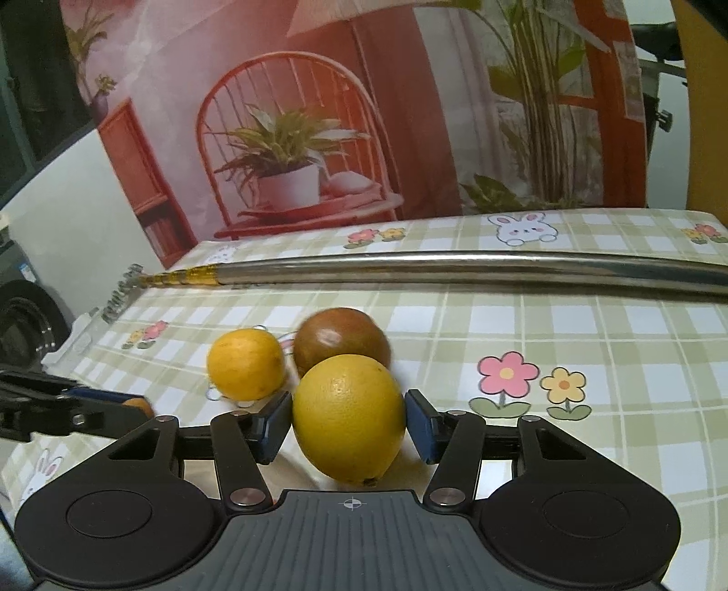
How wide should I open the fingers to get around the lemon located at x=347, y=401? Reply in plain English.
In reality, the lemon located at x=347, y=401 is 4.5 centimeters wide.
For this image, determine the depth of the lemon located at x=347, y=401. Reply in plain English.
From the viewpoint of this photo, the lemon located at x=347, y=401 is 12.5 centimeters away.
